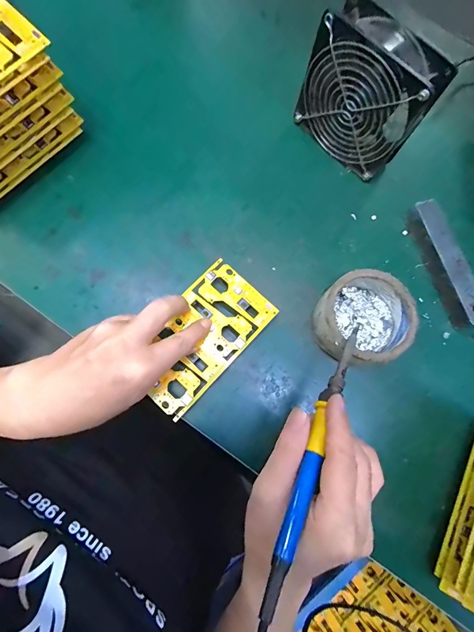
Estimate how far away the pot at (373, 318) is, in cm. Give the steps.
Endpoints: (311, 317), (418, 317)
Real size ~ 10.3 cm
Size in the image = 418 - 311 = 107 px
Focal length ~ 330 px
Depth = focal length * real size / size in the image = 330 * 10.3 / 107 = 31.8 cm
